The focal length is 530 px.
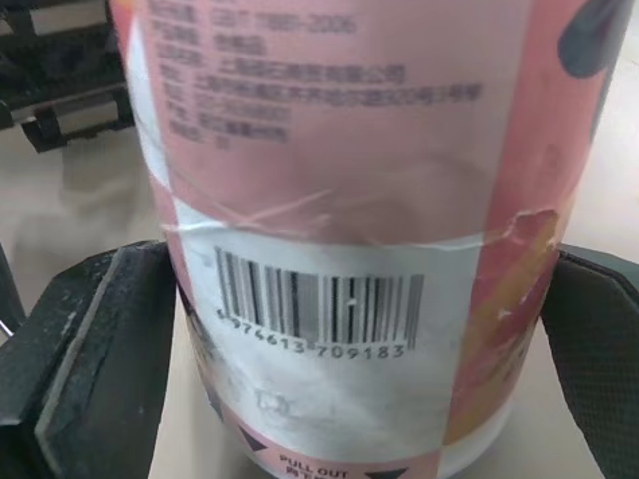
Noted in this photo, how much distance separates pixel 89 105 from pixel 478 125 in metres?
0.136

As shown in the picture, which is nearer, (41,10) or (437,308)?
(437,308)

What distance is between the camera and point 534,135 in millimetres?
56

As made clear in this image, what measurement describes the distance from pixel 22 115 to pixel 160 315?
0.326 ft

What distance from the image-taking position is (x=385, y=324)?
2.47 inches

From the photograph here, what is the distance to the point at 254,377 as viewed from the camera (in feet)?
0.240

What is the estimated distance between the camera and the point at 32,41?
0.126 meters

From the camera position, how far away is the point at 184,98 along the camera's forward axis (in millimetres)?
55

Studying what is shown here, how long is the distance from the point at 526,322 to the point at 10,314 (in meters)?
0.094

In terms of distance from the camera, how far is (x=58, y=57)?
13.6 cm

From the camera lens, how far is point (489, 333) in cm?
7.0

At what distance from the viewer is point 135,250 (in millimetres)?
79

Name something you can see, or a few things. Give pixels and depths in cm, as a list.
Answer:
- barcode (319, 314): 6.3 cm

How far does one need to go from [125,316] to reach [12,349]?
0.013m

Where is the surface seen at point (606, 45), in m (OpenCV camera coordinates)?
(0.031, -0.021, 0.056)

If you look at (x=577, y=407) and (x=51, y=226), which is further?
(x=51, y=226)

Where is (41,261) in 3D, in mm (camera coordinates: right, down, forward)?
(-75, 6, 140)
